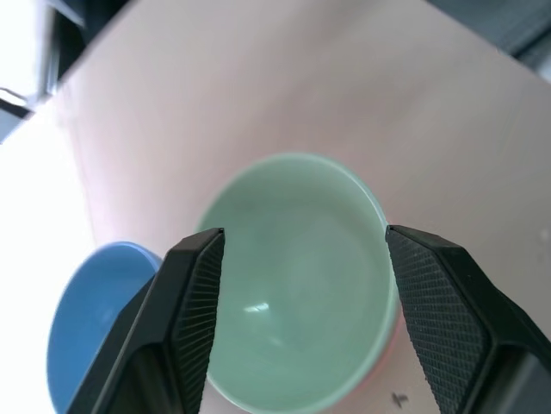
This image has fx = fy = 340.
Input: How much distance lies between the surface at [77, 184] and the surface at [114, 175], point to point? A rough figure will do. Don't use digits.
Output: Three inches
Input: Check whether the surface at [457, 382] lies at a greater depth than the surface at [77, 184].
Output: No
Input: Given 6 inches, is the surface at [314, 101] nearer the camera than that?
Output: No
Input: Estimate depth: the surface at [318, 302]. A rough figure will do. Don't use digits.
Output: Eight inches
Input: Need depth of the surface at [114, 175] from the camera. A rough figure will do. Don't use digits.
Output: Sixteen inches
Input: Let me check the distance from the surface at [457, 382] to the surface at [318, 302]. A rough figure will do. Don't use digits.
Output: Six inches
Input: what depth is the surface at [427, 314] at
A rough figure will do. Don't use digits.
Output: Three inches
